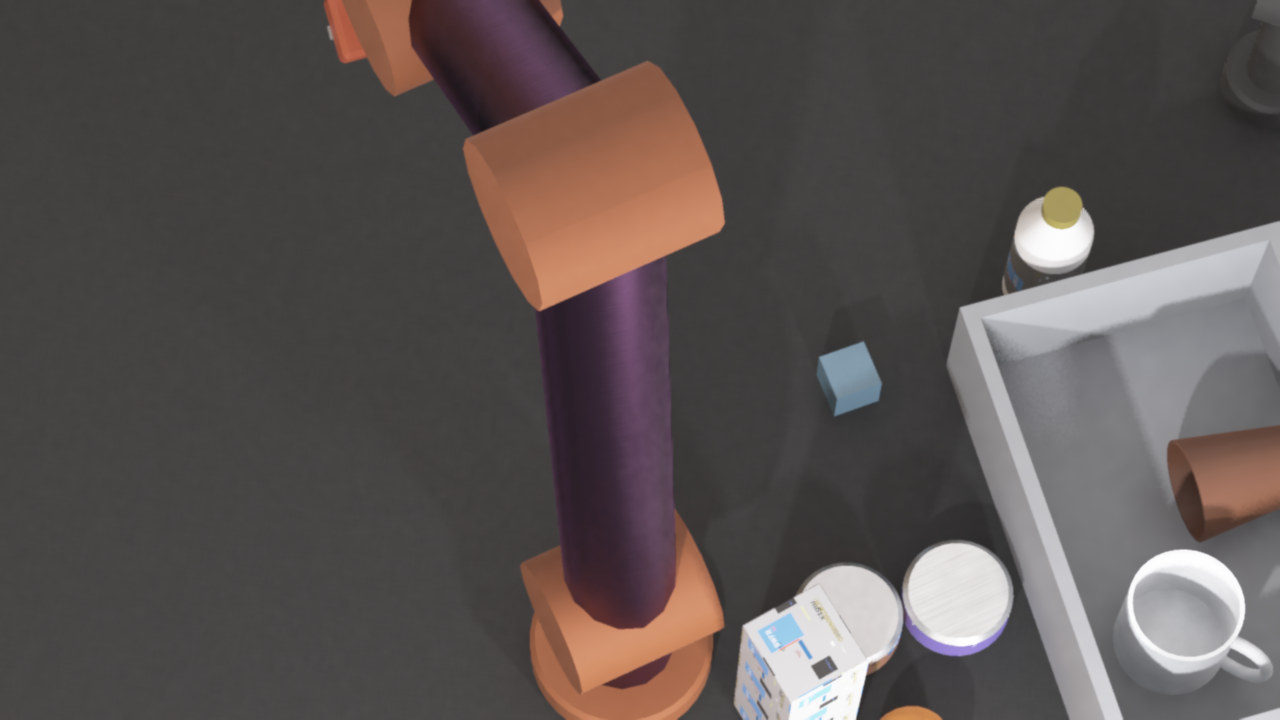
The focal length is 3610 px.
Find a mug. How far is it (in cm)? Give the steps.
Pixel: (1183, 625)
Edge pixels: (1177, 550), (1198, 688)
Apparent size = sqrt((1198 - 1177)**2 + (688 - 550)**2) = 140 px
Actual size ~ 10.8 cm
Depth = focal length * actual size / apparent size = 3610 * 10.8 / 140 = 278.5 cm
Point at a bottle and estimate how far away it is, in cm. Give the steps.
Pixel: (1049, 242)
Edge pixels: (1014, 235), (1087, 254)
Apparent size = sqrt((1087 - 1014)**2 + (254 - 235)**2) = 75 px
Actual size ~ 5.8 cm
Depth = focal length * actual size / apparent size = 3610 * 5.8 / 75 = 279.2 cm
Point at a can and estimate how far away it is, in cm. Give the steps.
Pixel: (956, 597)
Edge pixels: (938, 652), (974, 543)
Apparent size = sqrt((974 - 938)**2 + (652 - 543)**2) = 115 px
Actual size ~ 8.9 cm
Depth = focal length * actual size / apparent size = 3610 * 8.9 / 115 = 279.4 cm
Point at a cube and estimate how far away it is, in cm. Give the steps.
Pixel: (849, 378)
Edge pixels: (838, 350), (859, 406)
Apparent size = sqrt((859 - 838)**2 + (406 - 350)**2) = 60 px
Actual size ~ 4.7 cm
Depth = focal length * actual size / apparent size = 3610 * 4.7 / 60 = 282.8 cm
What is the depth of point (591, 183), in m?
2.02
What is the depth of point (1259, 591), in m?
2.80
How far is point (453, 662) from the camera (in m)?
2.77
